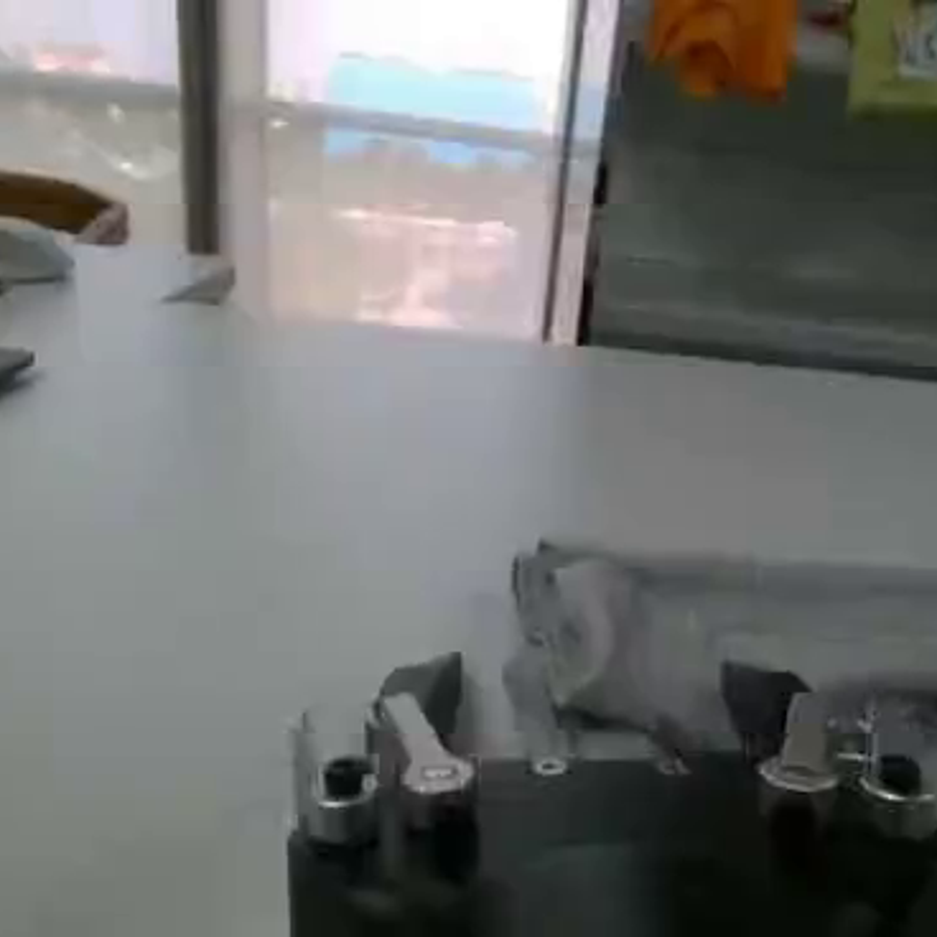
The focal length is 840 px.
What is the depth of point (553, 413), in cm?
46.4
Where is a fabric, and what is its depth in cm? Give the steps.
Pixel: (726, 70)
Opposite edges: (648, 49), (790, 49)
Size in the image = 790 - 648 = 142 px
Real size ~ 17.8 cm
Distance = focal length * real size / size in the image = 840 * 17.8 / 142 = 105.3 cm
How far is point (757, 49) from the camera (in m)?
1.035
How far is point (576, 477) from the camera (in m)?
0.378
